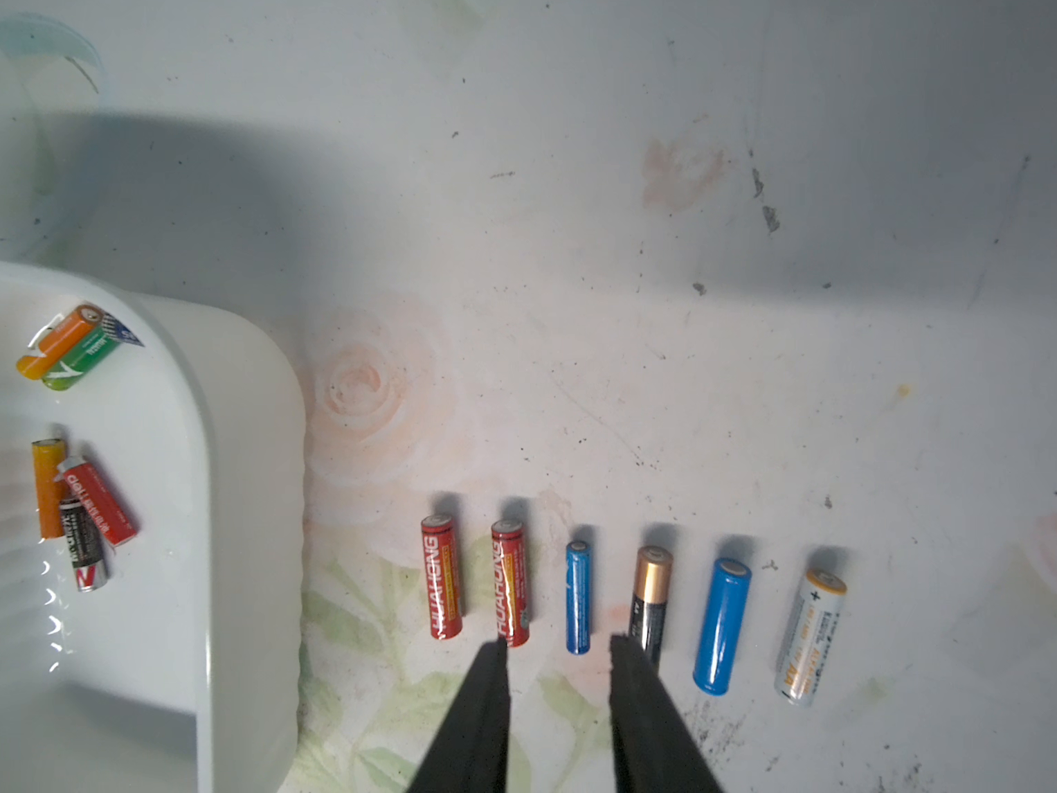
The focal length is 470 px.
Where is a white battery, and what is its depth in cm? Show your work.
Position in the image: (820, 598)
Edge pixels: (790, 701), (828, 572)
Span in pixels = √((828 - 790)² + (701 - 572)²) = 134 px
Real span ≈ 5.0 cm
Distance from the camera = focal length · real span / span in pixels = 470 · 5.0 / 134 = 17.5 cm
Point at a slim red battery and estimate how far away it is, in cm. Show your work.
Position in the image: (437, 526)
Edge pixels: (437, 514), (448, 638)
Span in pixels = √((448 - 437)² + (638 - 514)²) = 124 px
Real span ≈ 5.0 cm
Distance from the camera = focal length · real span / span in pixels = 470 · 5.0 / 124 = 19.0 cm
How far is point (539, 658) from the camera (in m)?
0.206
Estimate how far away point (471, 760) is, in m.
0.063
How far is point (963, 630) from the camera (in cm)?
18.0
